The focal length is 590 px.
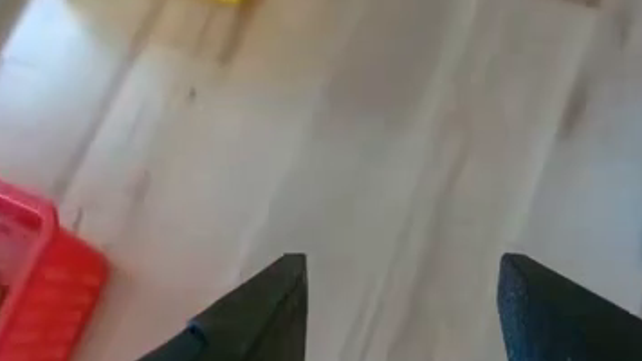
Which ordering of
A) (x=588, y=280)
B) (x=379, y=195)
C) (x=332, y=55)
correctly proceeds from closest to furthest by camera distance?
(x=588, y=280)
(x=379, y=195)
(x=332, y=55)

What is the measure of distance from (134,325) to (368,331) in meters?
0.092

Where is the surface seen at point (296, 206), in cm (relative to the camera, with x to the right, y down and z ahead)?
(-0.9, 1.0, 22.7)

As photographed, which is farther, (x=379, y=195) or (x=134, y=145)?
(x=134, y=145)

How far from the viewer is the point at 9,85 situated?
0.918 ft

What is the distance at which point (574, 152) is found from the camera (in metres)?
0.206

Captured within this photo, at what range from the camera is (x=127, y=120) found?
0.847 ft

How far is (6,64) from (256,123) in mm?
133

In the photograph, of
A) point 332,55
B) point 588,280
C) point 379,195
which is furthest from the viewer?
point 332,55

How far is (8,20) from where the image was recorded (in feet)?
0.958

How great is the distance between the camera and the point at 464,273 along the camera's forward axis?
20.4cm

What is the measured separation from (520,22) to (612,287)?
0.351ft

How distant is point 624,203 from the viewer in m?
0.197

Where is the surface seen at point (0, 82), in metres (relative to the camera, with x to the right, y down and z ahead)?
(-0.149, -0.046, 0.282)

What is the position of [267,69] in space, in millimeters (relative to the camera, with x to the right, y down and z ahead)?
(-22, -47, 248)

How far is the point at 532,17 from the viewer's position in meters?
0.225

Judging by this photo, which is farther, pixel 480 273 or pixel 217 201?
pixel 217 201

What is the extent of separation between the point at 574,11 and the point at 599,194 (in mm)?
74

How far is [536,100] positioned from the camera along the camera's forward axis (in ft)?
0.707

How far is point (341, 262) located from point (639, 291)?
0.103m

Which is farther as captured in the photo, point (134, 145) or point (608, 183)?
point (134, 145)

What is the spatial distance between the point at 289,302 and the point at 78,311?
163 millimetres

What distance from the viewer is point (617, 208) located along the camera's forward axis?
197 millimetres
